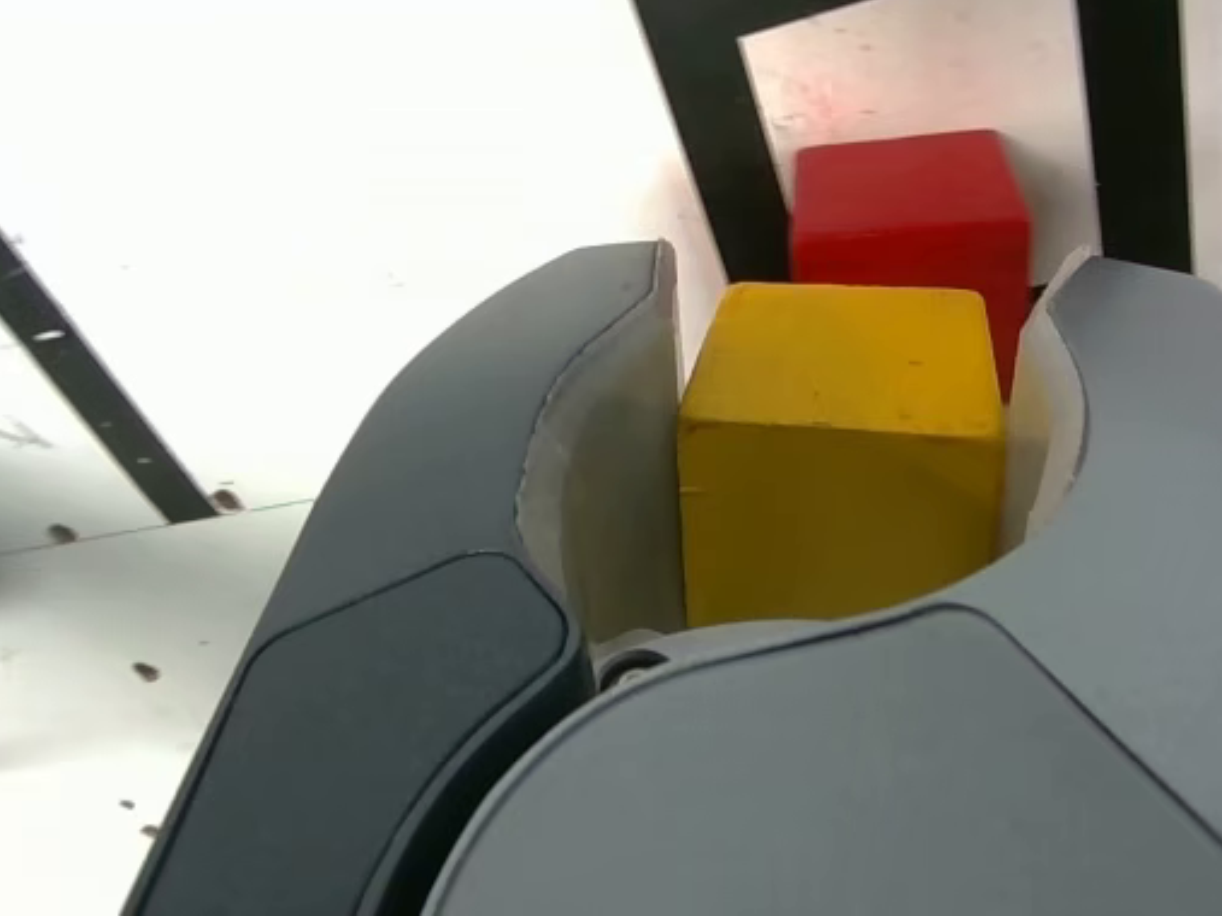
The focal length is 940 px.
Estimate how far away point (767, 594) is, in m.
0.12
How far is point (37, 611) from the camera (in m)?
0.32
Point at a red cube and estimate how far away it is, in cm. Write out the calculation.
Location: (912, 218)
Endpoints: (791, 265), (1030, 265)
Size in the image = 1030 − 791 = 239 px
Physical size ≈ 4.0 cm
Distance from the camera = focal length × physical size ÷ size in the image = 940 × 4.0 ÷ 239 = 15.7 cm
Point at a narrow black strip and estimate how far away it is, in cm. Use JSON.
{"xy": [25, 324], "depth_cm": 24.7}
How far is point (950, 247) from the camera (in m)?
0.16
